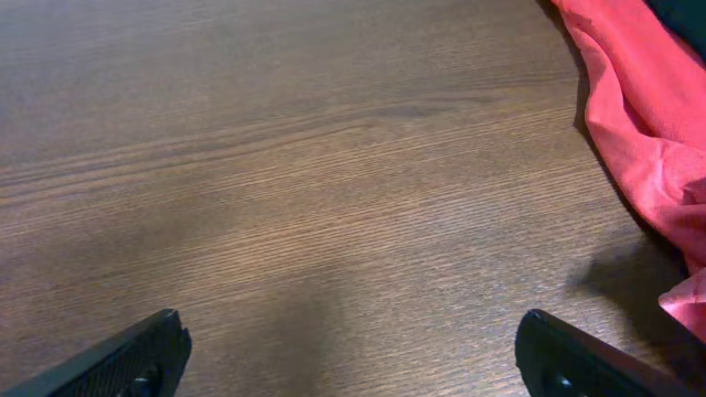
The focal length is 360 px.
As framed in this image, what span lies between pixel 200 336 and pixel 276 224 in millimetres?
75

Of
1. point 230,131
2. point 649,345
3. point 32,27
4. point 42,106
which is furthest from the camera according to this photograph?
point 32,27

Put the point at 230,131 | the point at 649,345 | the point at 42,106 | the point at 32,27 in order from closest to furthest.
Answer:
the point at 649,345 → the point at 230,131 → the point at 42,106 → the point at 32,27

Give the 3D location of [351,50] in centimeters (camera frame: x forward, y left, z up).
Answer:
(31.2, -0.1, 12.9)

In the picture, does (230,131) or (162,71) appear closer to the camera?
(230,131)

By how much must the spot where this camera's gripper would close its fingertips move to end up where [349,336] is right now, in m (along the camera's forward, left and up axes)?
(0.093, 0.000, -0.038)

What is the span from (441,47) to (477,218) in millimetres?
167

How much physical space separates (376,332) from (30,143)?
0.964 ft

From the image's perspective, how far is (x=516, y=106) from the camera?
0.267m

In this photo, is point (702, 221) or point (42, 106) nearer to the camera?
point (702, 221)

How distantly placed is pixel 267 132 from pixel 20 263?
0.174 meters

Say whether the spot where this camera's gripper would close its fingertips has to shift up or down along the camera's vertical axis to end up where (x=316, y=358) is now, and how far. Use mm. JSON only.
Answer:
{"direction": "down", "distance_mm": 48}

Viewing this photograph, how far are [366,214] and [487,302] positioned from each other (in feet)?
0.279

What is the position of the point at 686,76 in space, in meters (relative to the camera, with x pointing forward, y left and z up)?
(0.244, -0.231, 0.083)

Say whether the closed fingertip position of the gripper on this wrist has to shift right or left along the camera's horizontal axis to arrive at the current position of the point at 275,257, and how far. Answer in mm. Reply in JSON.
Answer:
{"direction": "left", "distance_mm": 44}

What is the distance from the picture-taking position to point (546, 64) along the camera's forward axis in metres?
0.290

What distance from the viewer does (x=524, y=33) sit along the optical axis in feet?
1.028

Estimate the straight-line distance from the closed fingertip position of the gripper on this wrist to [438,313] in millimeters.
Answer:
111

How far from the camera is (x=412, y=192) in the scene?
9.13 inches

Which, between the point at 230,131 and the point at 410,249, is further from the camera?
the point at 230,131

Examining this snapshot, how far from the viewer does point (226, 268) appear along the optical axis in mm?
211

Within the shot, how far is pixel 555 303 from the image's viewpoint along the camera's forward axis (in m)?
0.191

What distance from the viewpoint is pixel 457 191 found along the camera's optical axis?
0.231 meters

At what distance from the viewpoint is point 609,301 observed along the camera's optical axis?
0.623ft

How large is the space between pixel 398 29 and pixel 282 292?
0.255 meters

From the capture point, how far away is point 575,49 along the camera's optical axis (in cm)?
29.9

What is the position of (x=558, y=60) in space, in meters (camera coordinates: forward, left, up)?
(0.293, -0.172, 0.113)
